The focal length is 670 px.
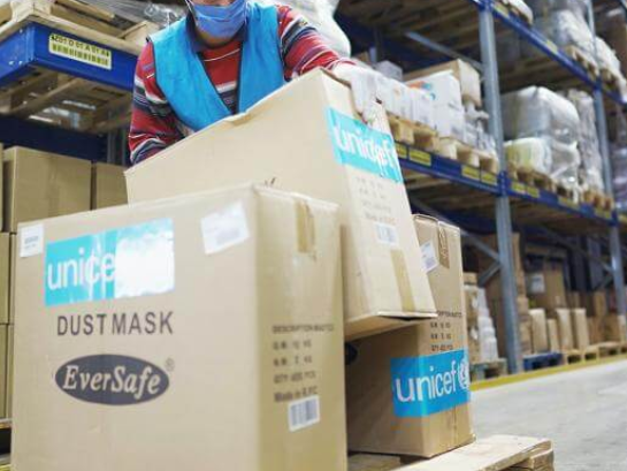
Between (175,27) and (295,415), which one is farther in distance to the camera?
(175,27)

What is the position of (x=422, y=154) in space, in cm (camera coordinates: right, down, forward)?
(75, -56, 466)

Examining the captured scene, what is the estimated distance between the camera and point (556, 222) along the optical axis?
852cm

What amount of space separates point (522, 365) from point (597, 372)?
2.23 feet

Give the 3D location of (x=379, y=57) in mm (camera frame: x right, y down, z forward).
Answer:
(650, -1777, 6703)

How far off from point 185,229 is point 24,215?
64.5 inches

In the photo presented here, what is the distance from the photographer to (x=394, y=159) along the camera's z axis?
1689 millimetres

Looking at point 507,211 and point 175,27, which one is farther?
point 507,211

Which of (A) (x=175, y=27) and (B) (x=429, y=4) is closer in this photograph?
(A) (x=175, y=27)

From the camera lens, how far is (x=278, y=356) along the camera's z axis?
114 cm

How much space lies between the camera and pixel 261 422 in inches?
42.6

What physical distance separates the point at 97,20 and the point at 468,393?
7.01 feet

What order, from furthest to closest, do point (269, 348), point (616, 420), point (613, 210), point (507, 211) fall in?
1. point (613, 210)
2. point (507, 211)
3. point (616, 420)
4. point (269, 348)

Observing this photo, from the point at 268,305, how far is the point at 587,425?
278cm

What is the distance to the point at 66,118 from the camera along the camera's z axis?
12.2 feet

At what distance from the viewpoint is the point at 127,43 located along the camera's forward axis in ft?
9.26

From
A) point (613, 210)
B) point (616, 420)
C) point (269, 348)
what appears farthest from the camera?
point (613, 210)

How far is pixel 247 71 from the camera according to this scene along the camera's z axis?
1956mm

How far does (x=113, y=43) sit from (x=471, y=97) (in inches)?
131

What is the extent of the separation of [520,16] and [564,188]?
167cm

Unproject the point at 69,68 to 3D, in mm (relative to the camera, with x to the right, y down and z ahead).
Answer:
(-979, -669, 2645)

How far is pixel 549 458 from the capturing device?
1858mm

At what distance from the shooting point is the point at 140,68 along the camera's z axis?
2010mm
